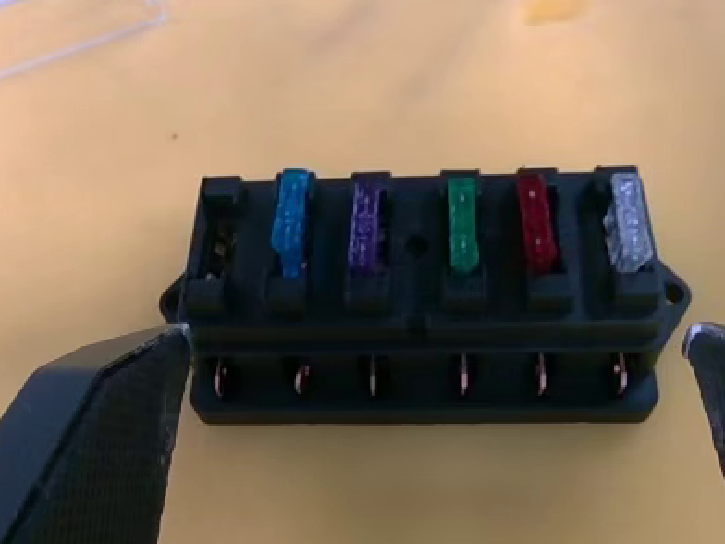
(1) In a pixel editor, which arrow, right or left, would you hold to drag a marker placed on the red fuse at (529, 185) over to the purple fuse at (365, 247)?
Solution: Left.
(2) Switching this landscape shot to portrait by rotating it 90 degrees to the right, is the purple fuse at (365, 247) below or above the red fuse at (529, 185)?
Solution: Above.
